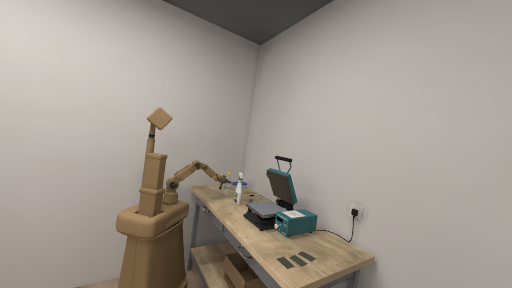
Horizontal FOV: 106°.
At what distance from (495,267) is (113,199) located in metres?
2.491

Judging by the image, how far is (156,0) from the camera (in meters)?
1.853

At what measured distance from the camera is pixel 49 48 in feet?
4.926

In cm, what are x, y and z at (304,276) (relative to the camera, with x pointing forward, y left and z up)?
(86.6, -21.6, -58.9)

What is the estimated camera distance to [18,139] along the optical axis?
1.453 metres

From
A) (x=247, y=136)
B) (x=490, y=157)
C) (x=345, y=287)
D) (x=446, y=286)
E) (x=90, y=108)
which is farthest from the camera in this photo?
(x=247, y=136)

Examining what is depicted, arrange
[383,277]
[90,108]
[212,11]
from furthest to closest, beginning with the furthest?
[212,11] → [90,108] → [383,277]

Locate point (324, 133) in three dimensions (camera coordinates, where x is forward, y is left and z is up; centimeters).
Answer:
(153.6, -54.0, 8.3)

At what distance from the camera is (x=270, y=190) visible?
2.025 meters

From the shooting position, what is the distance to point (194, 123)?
213.6 cm

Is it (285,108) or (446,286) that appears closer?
(446,286)

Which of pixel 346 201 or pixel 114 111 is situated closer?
pixel 346 201

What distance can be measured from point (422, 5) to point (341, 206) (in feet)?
4.185

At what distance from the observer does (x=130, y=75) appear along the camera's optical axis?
1.791m

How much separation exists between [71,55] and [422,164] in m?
2.550

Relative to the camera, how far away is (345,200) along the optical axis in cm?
133.4

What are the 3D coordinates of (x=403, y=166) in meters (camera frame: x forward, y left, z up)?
(1.075, -0.814, -0.124)

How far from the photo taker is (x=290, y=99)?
6.277 feet

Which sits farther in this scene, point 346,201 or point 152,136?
point 152,136

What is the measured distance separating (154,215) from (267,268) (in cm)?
82.0

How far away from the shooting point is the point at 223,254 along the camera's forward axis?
204.9cm

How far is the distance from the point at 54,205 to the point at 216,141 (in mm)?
1470

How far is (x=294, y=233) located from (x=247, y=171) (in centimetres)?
129.6
